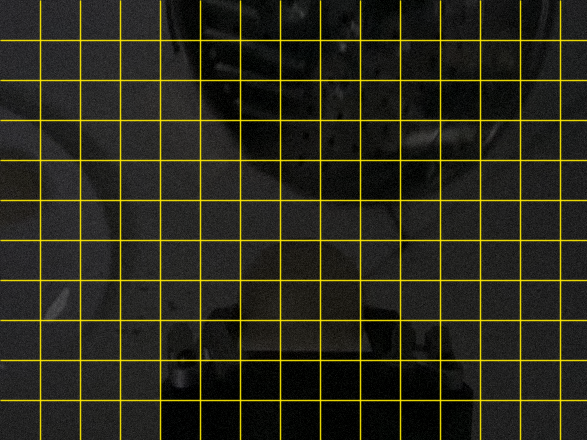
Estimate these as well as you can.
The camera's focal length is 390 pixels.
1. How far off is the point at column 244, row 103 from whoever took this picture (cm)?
About 32.7 cm.
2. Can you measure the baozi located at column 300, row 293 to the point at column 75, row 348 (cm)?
About 41.6 cm.
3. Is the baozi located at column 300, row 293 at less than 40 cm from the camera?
Yes.
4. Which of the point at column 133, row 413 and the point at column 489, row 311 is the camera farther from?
The point at column 489, row 311.
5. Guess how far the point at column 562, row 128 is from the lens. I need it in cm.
About 61.7 cm.
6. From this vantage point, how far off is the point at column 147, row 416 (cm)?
About 54.9 cm.
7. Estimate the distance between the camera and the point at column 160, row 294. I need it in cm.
About 50.6 cm.
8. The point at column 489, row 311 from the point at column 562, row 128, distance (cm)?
About 31.7 cm.
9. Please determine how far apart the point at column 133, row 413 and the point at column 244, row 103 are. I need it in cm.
About 46.5 cm.
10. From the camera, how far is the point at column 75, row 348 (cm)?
About 49.4 cm.
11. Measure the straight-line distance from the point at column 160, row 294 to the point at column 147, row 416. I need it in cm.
About 19.1 cm.
